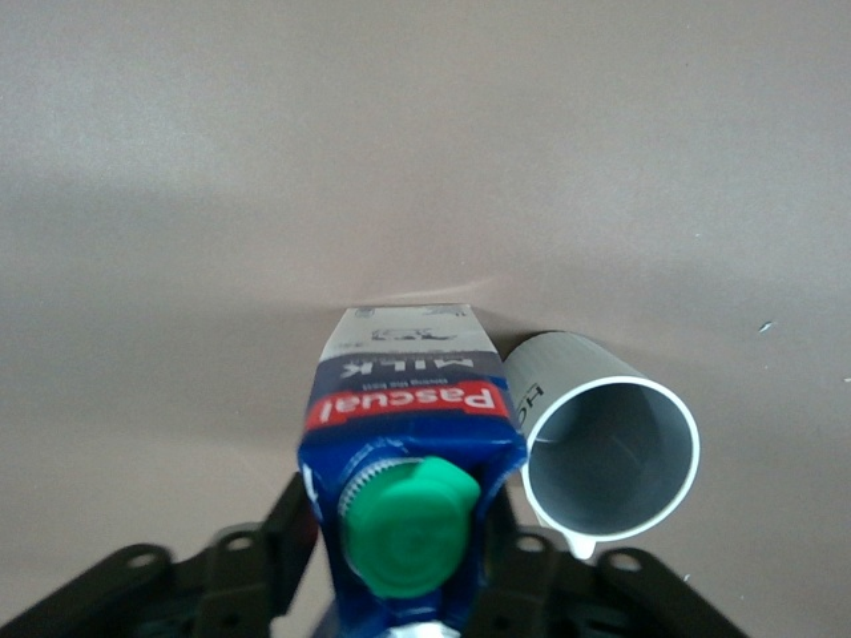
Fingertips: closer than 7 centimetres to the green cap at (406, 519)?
yes

